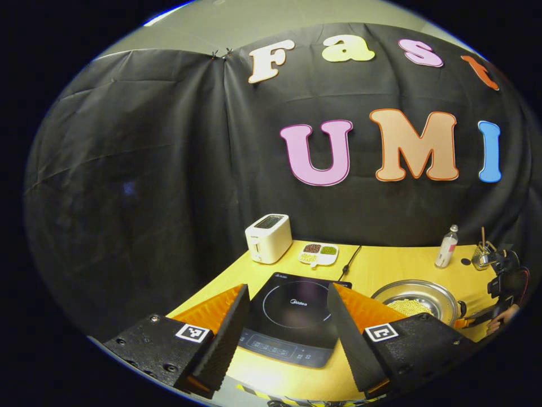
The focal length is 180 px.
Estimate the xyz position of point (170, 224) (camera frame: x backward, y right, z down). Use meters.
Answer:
(-0.654, -0.413, 0.094)

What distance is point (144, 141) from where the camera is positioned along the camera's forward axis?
21.75 inches

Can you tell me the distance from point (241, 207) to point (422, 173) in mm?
843

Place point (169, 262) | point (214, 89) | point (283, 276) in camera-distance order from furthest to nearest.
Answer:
point (214, 89), point (169, 262), point (283, 276)

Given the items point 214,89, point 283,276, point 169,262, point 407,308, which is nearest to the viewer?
point 407,308

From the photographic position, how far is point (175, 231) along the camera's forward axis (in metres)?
0.67

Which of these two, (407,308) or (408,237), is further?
(408,237)

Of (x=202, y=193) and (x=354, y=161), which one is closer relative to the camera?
(x=354, y=161)

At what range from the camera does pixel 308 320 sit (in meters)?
0.33

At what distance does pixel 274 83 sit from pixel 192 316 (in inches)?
34.51

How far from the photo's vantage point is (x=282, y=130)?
0.70 meters

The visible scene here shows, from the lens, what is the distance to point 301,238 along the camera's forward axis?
0.83 m

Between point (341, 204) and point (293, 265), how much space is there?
0.33 m

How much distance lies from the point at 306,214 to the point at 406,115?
625 mm

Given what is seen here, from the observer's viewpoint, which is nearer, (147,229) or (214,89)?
(147,229)

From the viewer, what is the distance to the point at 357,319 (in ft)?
0.26

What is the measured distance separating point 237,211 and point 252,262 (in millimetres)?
322

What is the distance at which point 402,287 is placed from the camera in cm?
31.4

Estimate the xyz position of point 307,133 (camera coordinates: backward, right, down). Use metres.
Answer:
(-0.650, 0.137, -0.315)

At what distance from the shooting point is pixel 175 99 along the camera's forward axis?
24.58 inches

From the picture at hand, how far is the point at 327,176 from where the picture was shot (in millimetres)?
678

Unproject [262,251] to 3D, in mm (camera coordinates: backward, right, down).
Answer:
(-663, -34, 205)

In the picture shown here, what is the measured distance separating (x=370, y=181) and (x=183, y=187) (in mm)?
747
